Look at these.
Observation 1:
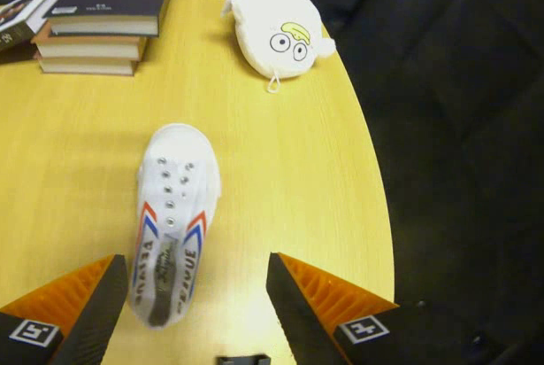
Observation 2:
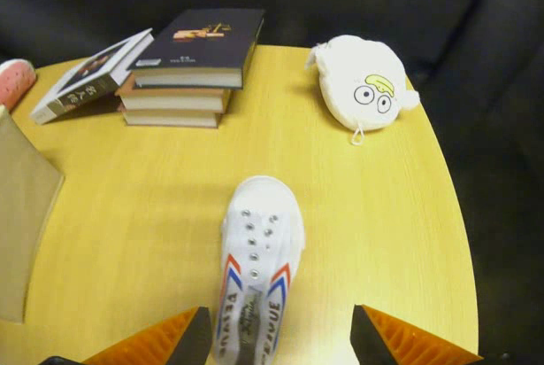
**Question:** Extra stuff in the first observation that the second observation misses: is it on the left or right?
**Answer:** right

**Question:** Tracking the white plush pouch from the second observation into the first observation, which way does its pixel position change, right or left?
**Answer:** left

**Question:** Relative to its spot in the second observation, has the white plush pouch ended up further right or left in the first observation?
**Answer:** left

